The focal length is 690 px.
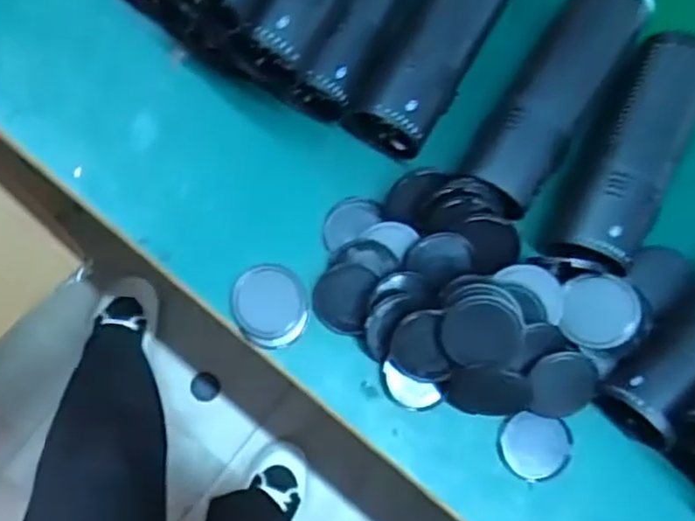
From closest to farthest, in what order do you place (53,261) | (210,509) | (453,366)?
(453,366) < (53,261) < (210,509)

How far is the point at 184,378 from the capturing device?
3.882 feet

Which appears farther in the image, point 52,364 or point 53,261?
point 52,364

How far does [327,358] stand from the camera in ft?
1.59

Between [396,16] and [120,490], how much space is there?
1.616ft

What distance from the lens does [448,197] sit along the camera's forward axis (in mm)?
477

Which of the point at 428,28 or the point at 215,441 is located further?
the point at 215,441

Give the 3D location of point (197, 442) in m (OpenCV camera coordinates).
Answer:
(-0.261, 0.317, 1.167)

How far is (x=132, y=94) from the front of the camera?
49.5 centimetres

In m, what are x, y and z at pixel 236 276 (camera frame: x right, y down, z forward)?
(-0.078, 0.011, 0.482)

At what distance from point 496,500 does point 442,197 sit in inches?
8.39

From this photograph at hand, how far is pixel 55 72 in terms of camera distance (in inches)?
19.52

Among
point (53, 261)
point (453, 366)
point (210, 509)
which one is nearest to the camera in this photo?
point (453, 366)

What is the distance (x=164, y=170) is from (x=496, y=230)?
0.767ft

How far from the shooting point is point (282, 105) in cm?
50.3

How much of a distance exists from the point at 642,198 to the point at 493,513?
0.766 feet

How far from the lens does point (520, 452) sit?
0.50 metres

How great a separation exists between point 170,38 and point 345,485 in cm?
90.5

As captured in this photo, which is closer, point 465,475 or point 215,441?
point 465,475

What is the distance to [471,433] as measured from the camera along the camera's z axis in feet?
1.62

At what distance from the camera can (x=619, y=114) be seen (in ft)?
1.67

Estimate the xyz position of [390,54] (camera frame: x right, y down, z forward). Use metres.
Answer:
(0.027, -0.136, 0.477)

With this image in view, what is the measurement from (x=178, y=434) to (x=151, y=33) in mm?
828
